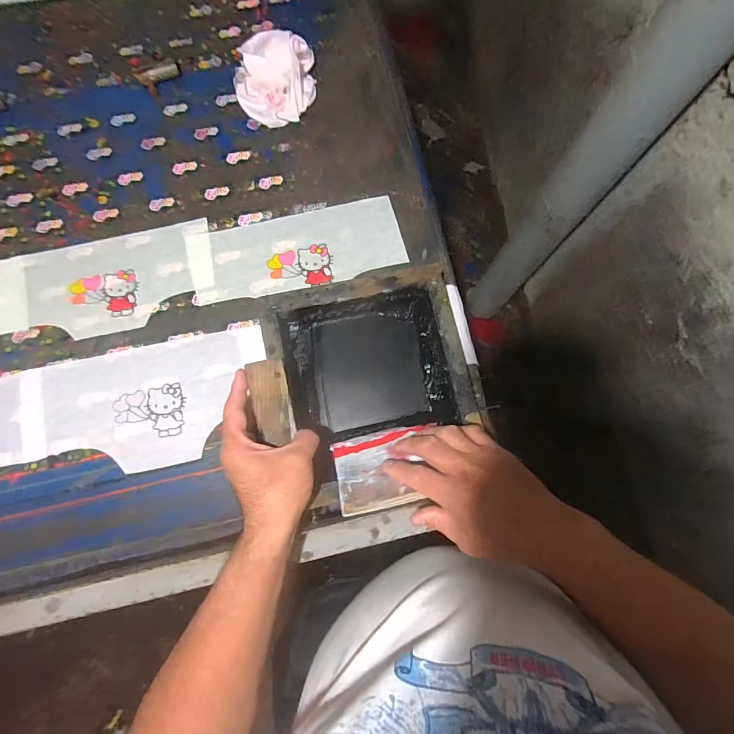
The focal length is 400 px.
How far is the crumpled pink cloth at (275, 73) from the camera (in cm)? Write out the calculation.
Edge pixels: (273, 29), (273, 128)
True span ≈ 14.2 cm
Span in the image = 128 − 29 = 99 px
Depth = focal length × true span / span in the image = 400 × 14.2 / 99 = 57.4 cm
